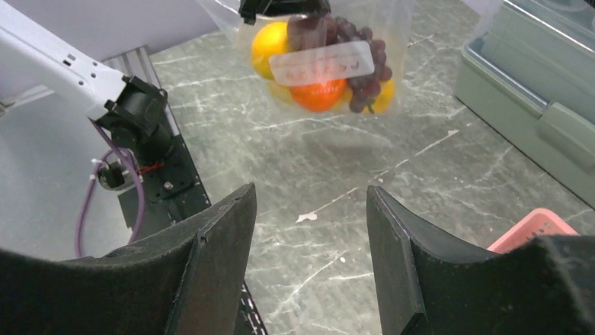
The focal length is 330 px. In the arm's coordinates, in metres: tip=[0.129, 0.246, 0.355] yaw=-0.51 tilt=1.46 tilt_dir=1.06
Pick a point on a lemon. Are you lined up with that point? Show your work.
Lemon: at (267, 44)
Spot straight below the gripper: (333, 309)
Error right in the image ≈ -0.068 m
Error up in the image ≈ 0.255 m
Image right, in the arm's axes = (cos(yaw), sin(yaw)) = (cos(-0.51), sin(-0.51)) = (0.873, -0.488)
Image up, in the arm's axes = (-sin(yaw), cos(yaw)) = (0.488, 0.873)
Move = error right × image right + error up × image up = -0.068 × (0.873, -0.488) + 0.255 × (0.488, 0.873) = (0.065, 0.256) m
Goal = tip + move = (0.129, 0.246) + (0.065, 0.256) = (0.194, 0.502) m
Length of the move = √(0.065² + 0.256²) = 0.264 m
Lined up (within 0.02 m)? 0.264 ≥ 0.02, so no
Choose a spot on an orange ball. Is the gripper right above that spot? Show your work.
Orange ball: at (317, 96)
Spot straight below the gripper: (333, 309)
Error right in the image ≈ -0.012 m
Error up in the image ≈ 0.211 m
Image right, in the arm's axes = (cos(yaw), sin(yaw)) = (cos(-0.51), sin(-0.51)) = (0.873, -0.488)
Image up, in the arm's axes = (-sin(yaw), cos(yaw)) = (0.488, 0.873)
Move = error right × image right + error up × image up = -0.012 × (0.873, -0.488) + 0.211 × (0.488, 0.873) = (0.092, 0.190) m
Goal = tip + move = (0.129, 0.246) + (0.092, 0.190) = (0.221, 0.436) m
Length of the move = √(0.092² + 0.190²) = 0.211 m
Lined up (within 0.02 m)? 0.211 ≥ 0.02, so no
